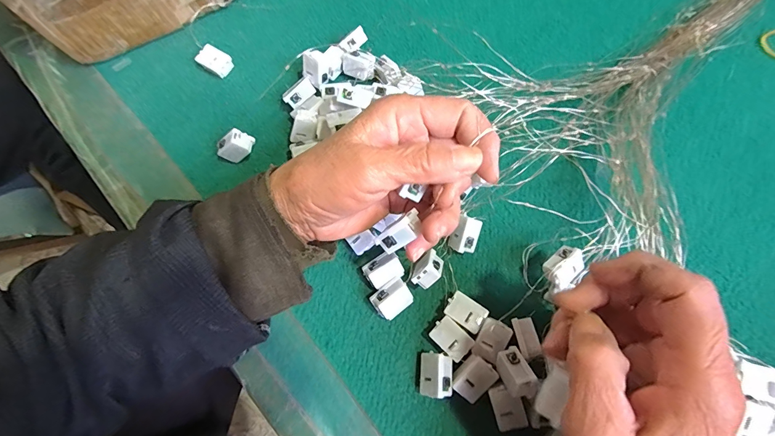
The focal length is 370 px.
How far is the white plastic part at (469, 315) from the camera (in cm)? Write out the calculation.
Opposite edges: (448, 300), (482, 323)
Physical span ≈ 3.0 cm
Span in pixels = √((482 - 448)² + (323 - 300)²) = 41 px
Depth = focal length × physical span / span in pixels = 370 × 3.0 / 41 = 27.1 cm
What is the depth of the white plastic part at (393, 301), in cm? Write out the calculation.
Opposite edges: (376, 311), (408, 288)
Physical span ≈ 2.8 cm
Span in pixels = √((408 - 376)² + (311 - 288)²) = 39 px
Depth = focal length × physical span / span in pixels = 370 × 2.8 / 39 = 26.6 cm
